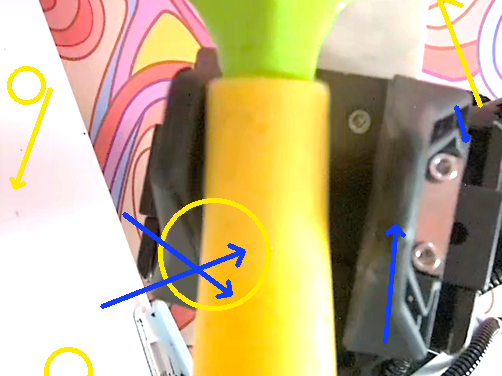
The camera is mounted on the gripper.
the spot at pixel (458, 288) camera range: 15.6 centimeters
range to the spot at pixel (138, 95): 72.3 centimeters
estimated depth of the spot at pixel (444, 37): 65.8 centimeters
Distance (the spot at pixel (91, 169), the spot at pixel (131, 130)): 10.1 centimeters
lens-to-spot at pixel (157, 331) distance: 63.3 centimeters
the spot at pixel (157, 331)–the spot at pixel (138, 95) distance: 30.3 centimeters
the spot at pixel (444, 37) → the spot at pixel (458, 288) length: 56.9 centimeters
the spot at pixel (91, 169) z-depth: 64.9 centimeters
